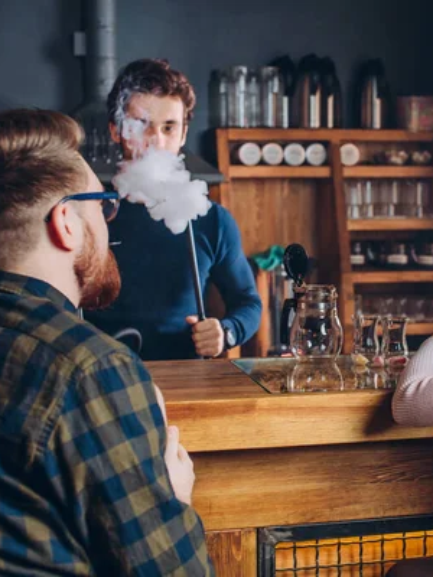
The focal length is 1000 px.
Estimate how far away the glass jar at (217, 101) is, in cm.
510.5
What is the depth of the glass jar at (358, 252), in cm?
520.9
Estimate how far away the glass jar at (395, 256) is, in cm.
521.1
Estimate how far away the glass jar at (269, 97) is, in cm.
507.4
